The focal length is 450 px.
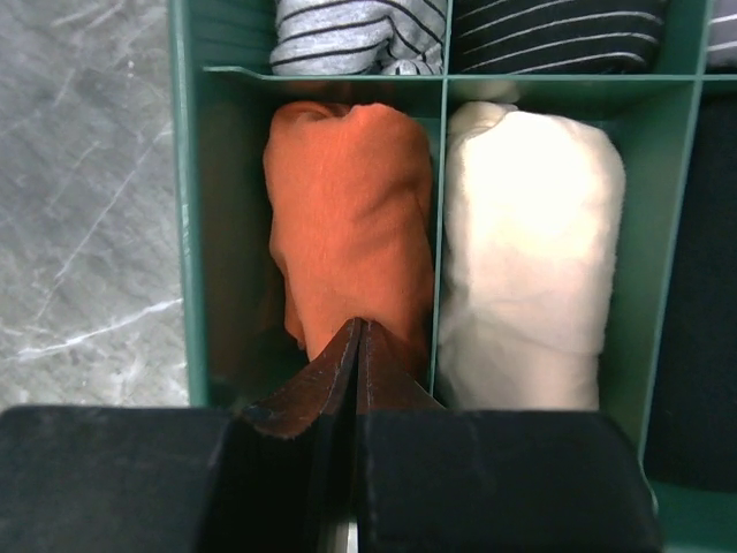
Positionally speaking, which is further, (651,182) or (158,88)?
(158,88)

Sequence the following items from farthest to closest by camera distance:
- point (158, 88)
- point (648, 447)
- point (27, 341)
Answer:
point (27, 341) > point (158, 88) > point (648, 447)

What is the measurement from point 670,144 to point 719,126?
1.3cm

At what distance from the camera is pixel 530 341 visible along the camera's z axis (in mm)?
134

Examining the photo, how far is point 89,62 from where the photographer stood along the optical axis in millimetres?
196

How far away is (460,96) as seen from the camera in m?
0.125

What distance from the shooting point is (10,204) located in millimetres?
215

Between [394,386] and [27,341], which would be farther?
[27,341]

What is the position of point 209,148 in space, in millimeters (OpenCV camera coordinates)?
(-43, -32, 115)

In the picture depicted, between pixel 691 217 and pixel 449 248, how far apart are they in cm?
6.4

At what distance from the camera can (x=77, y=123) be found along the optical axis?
0.663 feet

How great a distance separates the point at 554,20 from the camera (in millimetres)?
115

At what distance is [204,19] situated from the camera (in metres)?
0.109

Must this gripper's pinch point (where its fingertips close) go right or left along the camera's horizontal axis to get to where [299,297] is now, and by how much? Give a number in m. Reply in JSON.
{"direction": "left", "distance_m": 0.019}

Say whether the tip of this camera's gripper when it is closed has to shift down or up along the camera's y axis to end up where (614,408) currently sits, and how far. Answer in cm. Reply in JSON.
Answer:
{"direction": "down", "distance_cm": 2.2}

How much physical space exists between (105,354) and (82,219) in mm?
67

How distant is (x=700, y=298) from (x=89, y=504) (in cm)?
14.1

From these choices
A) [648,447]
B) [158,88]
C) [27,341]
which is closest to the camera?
[648,447]

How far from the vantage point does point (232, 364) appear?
133 mm

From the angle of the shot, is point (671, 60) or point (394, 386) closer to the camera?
point (394, 386)

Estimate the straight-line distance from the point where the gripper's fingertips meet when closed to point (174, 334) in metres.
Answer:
0.113

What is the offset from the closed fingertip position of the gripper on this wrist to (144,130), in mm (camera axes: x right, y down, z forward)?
(-98, -82, 49)

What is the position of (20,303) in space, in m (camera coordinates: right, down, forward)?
(-0.180, 0.015, 0.225)

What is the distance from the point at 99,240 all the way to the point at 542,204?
0.645 feet

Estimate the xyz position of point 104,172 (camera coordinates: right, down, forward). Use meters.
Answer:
(-0.125, -0.047, 0.205)

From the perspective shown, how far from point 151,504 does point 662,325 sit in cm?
13.3

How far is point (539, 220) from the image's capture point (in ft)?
0.416
